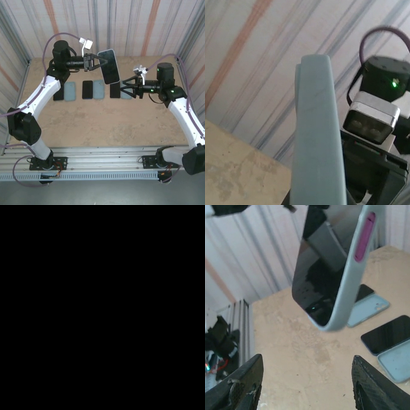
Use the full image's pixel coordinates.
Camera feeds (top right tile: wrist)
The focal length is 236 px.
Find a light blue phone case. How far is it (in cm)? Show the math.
Position in the image: (316, 163)
Edges: (293, 154), (342, 154)
Size in pixels = 342 - 293 = 49 px
Real size ≈ 1.4 cm
Distance from the camera = focal length * real size / size in pixels = 236 * 1.4 / 49 = 6.7 cm
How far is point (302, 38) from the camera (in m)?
0.657
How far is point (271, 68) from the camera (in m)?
0.695
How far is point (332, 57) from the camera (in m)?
0.677
